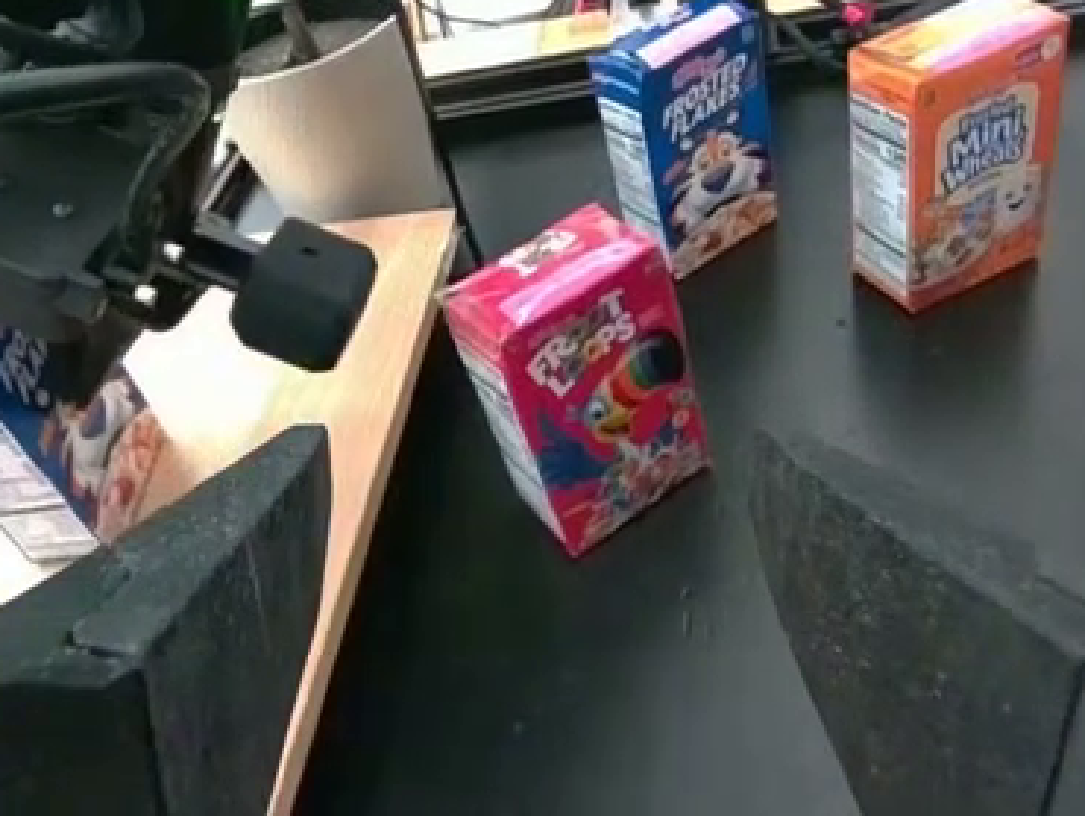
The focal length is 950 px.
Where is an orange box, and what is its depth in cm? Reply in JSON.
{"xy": [954, 74], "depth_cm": 36.7}
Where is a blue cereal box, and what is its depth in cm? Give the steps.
Position in the image: (678, 89)
Edges: (607, 153), (768, 121)
Span in the image = √((768 − 607)² + (153 − 121)²) = 164 px
Real span ≈ 8.3 cm
Distance from the camera = focal length × real span / span in the image = 950 × 8.3 / 164 = 48.1 cm
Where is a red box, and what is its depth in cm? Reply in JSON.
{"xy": [561, 315], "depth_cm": 32.5}
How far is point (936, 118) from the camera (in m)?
0.375
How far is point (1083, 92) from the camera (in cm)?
52.6
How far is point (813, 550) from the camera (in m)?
0.090
